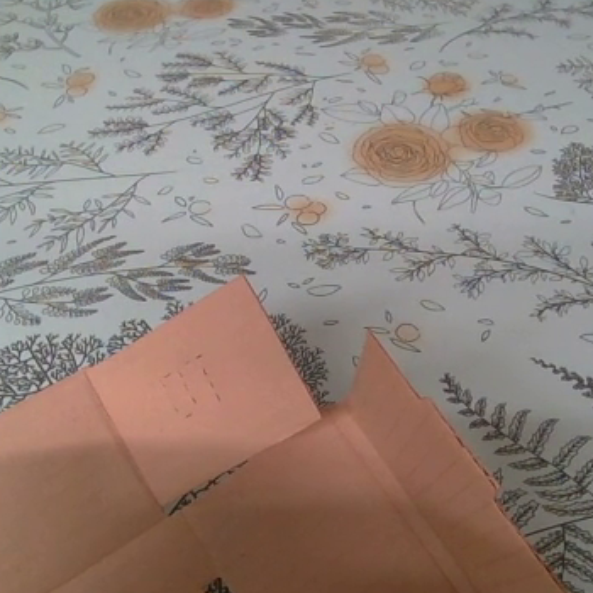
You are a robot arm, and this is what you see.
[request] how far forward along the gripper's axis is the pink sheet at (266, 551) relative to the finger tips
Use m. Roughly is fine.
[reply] 0.05
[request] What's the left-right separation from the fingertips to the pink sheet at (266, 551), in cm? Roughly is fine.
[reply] left 1
